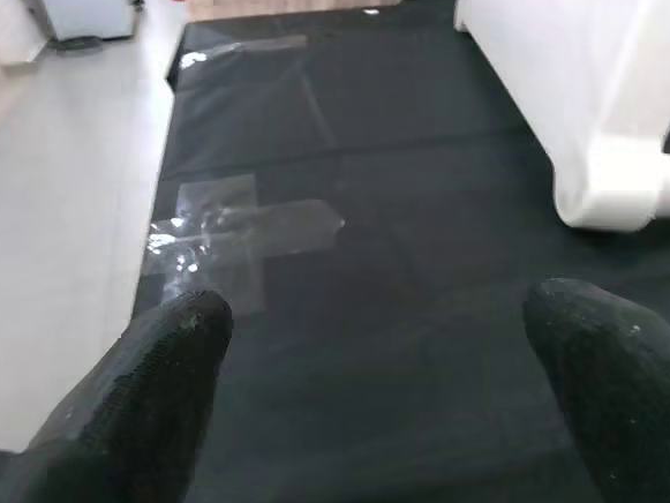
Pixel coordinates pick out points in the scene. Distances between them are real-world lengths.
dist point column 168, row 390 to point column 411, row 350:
16.7 cm
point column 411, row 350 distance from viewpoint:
22.7 cm
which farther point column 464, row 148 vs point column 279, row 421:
Point column 464, row 148
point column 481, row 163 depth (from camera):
36.6 cm
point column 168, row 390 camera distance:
7.5 cm
